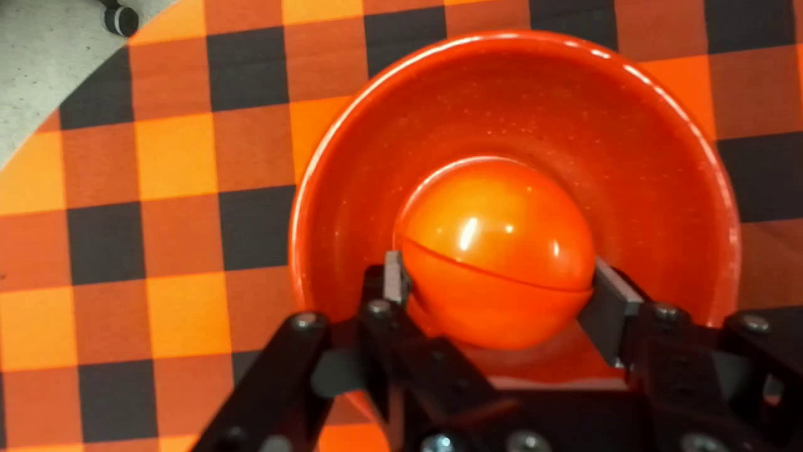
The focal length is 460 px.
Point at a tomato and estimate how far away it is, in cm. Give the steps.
Position in the image: (499, 251)
Opposite edges: (416, 291), (581, 213)
Size in the image = sqrt((581 - 416)^2 + (291 - 213)^2) = 183 px
True size ≈ 6.0 cm
Distance = focal length * true size / size in the image = 460 * 6.0 / 183 = 15.1 cm
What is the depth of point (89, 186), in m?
0.239
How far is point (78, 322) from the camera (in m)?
0.238
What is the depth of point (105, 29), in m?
0.964
